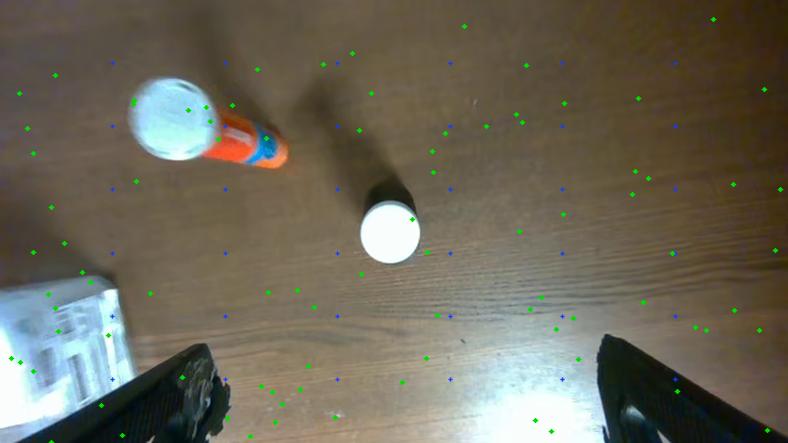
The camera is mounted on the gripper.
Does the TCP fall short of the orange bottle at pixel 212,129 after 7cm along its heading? Yes
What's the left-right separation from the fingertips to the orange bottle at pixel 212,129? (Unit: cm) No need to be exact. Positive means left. +8
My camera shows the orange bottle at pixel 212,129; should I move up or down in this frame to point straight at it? up
